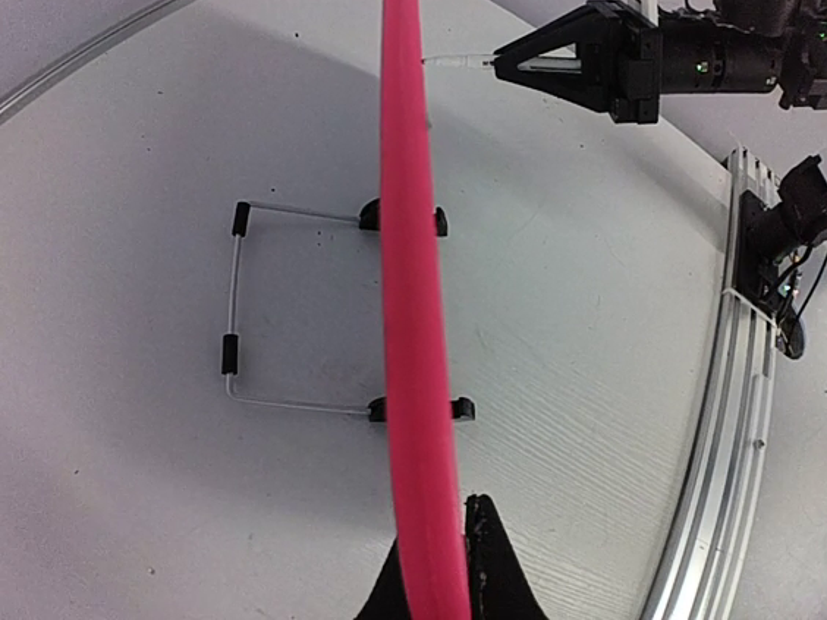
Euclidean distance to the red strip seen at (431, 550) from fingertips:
43 millimetres
